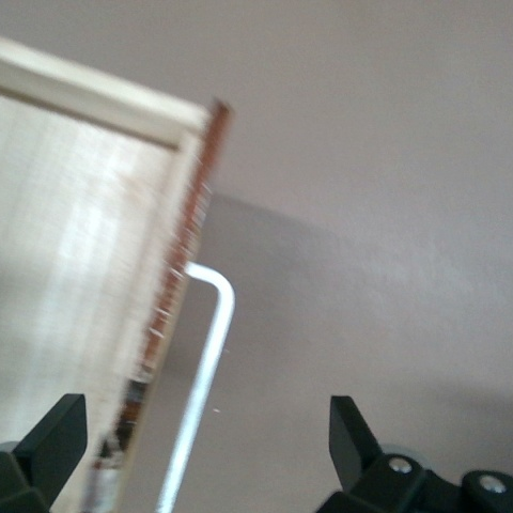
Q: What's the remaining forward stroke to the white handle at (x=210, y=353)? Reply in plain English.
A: In the pointing direction, the distance still to close between the jaws and the white handle at (x=210, y=353) is 21.4 cm.
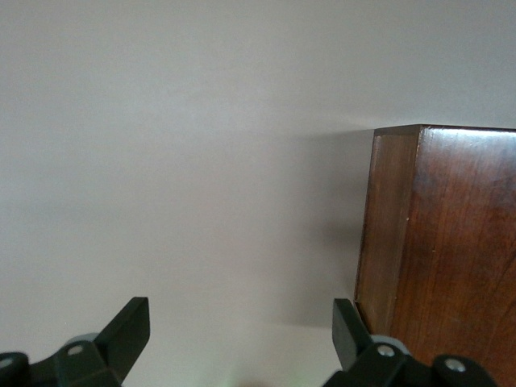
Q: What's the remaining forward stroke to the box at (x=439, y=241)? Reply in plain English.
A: In the pointing direction, the distance still to close between the jaws and the box at (x=439, y=241) is 21.7 cm.
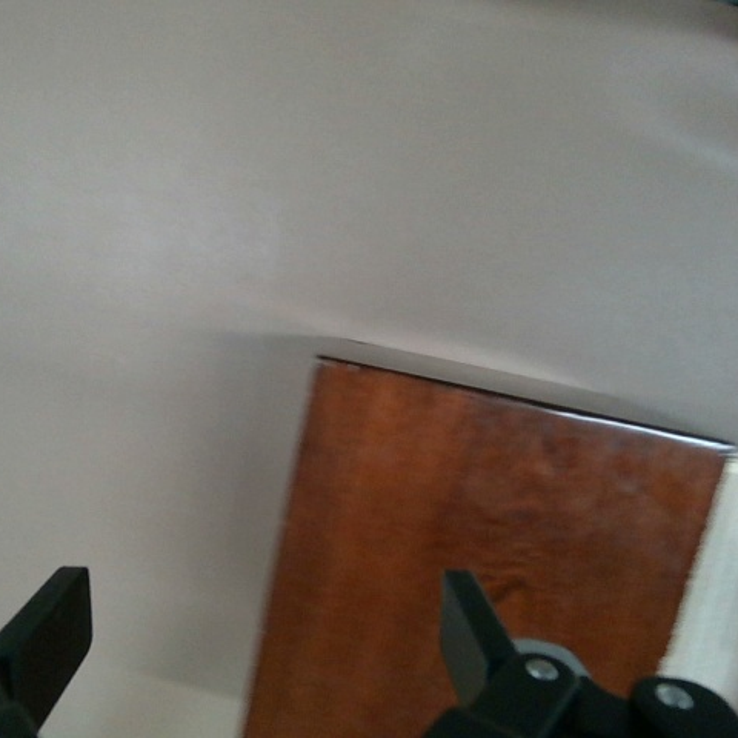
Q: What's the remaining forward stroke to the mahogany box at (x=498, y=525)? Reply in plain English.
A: In the pointing direction, the distance still to close between the jaws and the mahogany box is 20.9 cm.
